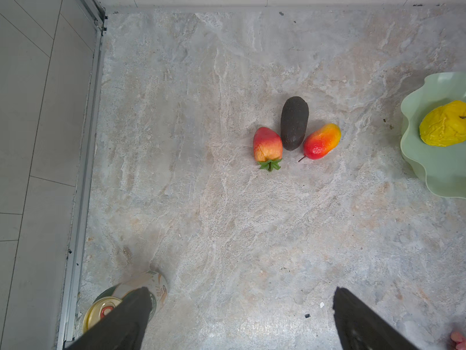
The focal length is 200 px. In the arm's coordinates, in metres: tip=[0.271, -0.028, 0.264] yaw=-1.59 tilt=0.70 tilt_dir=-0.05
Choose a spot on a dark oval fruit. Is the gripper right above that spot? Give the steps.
Dark oval fruit: pixel (294, 119)
Going straight down, the gripper lands at: (238, 248)
Gap right in the picture ~ 0.100 m
Gap up in the picture ~ 0.209 m
Picture right, in the arm's axes = (cos(yaw), sin(yaw)) = (cos(-1.59), sin(-1.59)) = (-0.019, -1.000)
Picture up, in the arm's axes = (-sin(yaw), cos(yaw)) = (1.000, -0.019)
Move = gap right * picture right + gap up * picture up = 0.100 * (-0.019, -1.000) + 0.209 * (1.000, -0.019) = (0.207, -0.104) m
Target = tip + move = (0.271, -0.028) + (0.207, -0.104) = (0.478, -0.132) m
Distance to move = sqrt(0.207**2 + (-0.104)**2) = 0.232 m
Lined up (within 0.02 m)? 0.232 >= 0.02, so no
